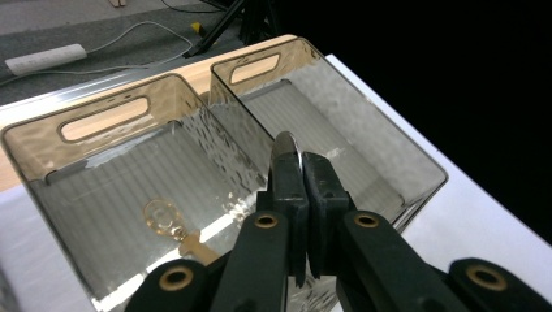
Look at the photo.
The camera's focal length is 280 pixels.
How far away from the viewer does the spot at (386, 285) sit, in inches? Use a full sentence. Seen from the camera, the spot at (386, 285) lies at a depth of 2.0 in.
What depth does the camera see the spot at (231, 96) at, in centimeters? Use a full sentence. The camera is separated from the spot at (231, 96) by 30.3 cm.
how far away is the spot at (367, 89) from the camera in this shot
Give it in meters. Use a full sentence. The z-distance from the camera to the spot at (367, 89) is 0.492 m.
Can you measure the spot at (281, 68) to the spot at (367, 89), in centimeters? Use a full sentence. Measured in 3D, the distance from the spot at (281, 68) to the spot at (367, 89) is 17.1 cm.
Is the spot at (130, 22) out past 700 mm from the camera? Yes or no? yes
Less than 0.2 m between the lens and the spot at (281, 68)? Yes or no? no
